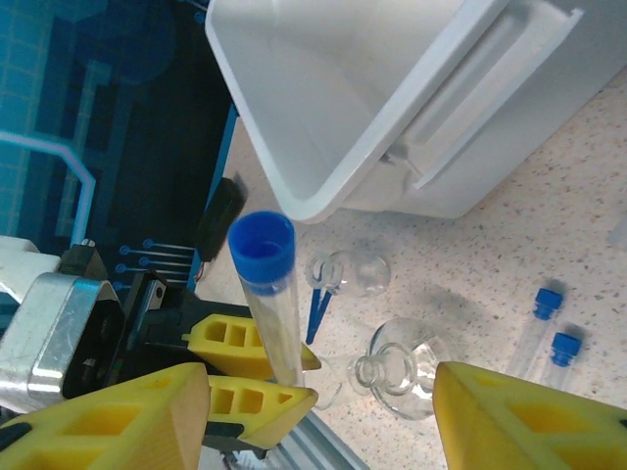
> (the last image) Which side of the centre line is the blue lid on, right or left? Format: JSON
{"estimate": "right"}
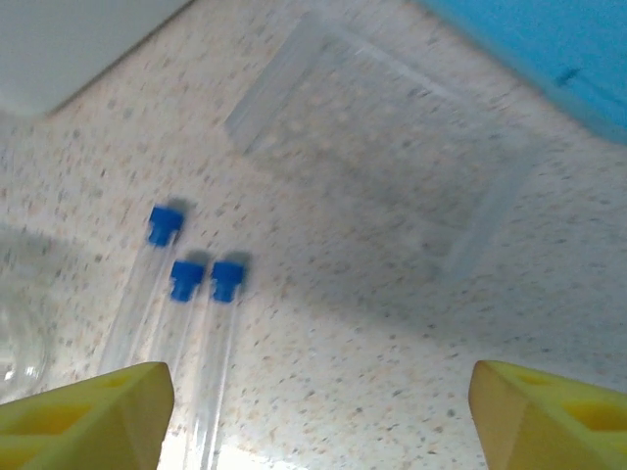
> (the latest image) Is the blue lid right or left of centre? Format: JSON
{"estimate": "left"}
